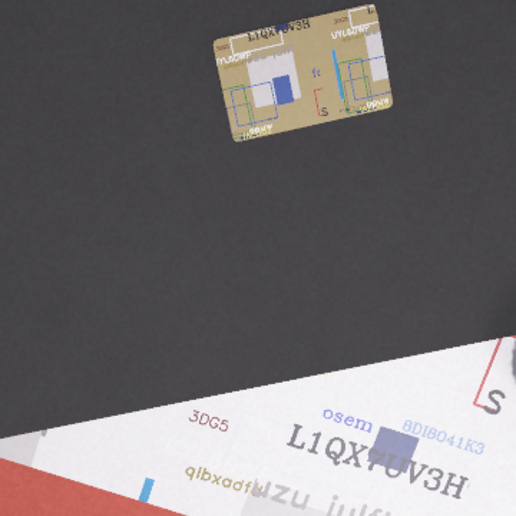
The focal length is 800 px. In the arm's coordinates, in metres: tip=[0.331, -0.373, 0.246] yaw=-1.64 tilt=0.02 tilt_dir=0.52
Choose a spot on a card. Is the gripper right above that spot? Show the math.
Card: at (303, 72)
Going straight down, the gripper lands at: (214, 235)
Gap right in the picture ≈ 0.047 m
Gap up in the picture ≈ 0.084 m
Picture right, in the arm's axes = (cos(yaw), sin(yaw)) = (cos(-1.64), sin(-1.64)) = (-0.069, -0.998)
Picture up, in the arm's axes = (-sin(yaw), cos(yaw)) = (0.998, -0.069)
Move = gap right × picture right + gap up × picture up = 0.047 × (-0.069, -0.998) + 0.084 × (0.998, -0.069) = (0.081, -0.053) m
Goal = tip + move = (0.331, -0.373) + (0.081, -0.053) = (0.412, -0.426) m
Distance to move = √(0.081² + (-0.053)²) = 0.097 m
Lined up (within 0.02 m)? 0.097 ≥ 0.02, so no
